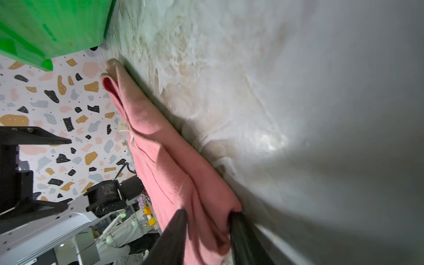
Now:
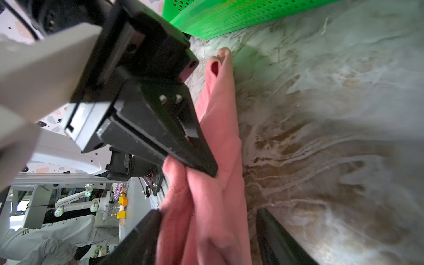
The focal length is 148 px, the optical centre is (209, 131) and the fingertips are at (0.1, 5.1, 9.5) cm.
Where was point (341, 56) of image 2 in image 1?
[165, 32]
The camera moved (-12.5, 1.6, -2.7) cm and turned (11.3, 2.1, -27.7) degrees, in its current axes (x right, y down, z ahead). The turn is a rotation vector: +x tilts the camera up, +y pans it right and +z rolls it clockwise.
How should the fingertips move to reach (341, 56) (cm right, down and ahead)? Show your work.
Match in image 1: (165, 32)
Lens distortion: small
With the camera's turn undone = (165, 32) rotated by (-11.3, -2.1, 27.7) degrees = (204, 60)
Shift in x = 204 - 341 = -137 px
Pixels from centre = 204 - 209 = -5 px
Depth = (focal length * move right - pixels from centre * move ahead) / shift = (148 * (-12.5) - (-5) * (-2.7)) / (-137) = (-1850 - 13.5) / (-137) = -1863.5 / (-137) = 13.6 cm
Right of the camera ≈ 12.2 cm
Down from the camera ≈ -6.5 cm
Offset = (right, down, depth) - fingertips = (12.2, -6.5, 13.6) - (0.1, 5.1, 9.5) = (12.1, -11.6, 4.1) cm
Between the fingers? no
